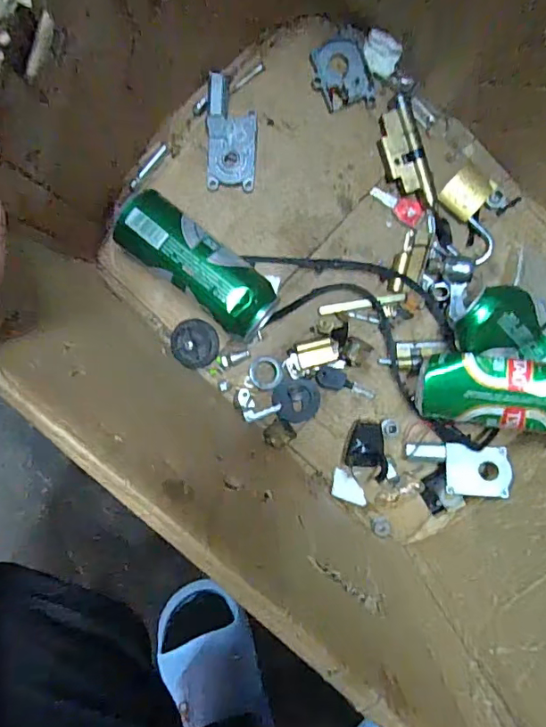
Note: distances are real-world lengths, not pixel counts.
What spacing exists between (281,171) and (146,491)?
39.0 cm

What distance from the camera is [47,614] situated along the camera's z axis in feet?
0.82

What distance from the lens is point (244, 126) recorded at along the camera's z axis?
0.50 meters

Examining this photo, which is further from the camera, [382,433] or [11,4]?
[382,433]

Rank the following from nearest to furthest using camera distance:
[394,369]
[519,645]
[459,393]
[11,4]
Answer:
[11,4] < [519,645] < [459,393] < [394,369]

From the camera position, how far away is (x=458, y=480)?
518 mm

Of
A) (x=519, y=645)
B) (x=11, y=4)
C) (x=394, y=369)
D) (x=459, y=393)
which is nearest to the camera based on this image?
(x=11, y=4)

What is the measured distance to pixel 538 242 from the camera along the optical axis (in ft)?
1.73

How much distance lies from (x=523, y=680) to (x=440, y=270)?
1.197ft

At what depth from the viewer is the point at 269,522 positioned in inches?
13.00

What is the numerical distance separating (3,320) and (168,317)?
276mm

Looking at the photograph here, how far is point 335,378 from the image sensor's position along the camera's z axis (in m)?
0.55

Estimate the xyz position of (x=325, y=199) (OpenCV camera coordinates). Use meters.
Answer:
(0.054, -0.169, 0.517)

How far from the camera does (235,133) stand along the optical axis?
503 mm

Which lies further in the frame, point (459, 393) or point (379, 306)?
point (379, 306)

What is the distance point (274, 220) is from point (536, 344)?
288mm

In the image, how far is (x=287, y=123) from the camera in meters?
0.52

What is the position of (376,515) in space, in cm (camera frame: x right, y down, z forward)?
(11.3, 16.6, 55.1)

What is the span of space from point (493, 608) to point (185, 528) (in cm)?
28.5

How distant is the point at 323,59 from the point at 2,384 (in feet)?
1.52

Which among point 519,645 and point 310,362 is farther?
point 310,362

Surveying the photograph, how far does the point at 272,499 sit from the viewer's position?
38.4 cm

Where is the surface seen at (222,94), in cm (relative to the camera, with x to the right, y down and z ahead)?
(-5.1, -27.1, 50.7)
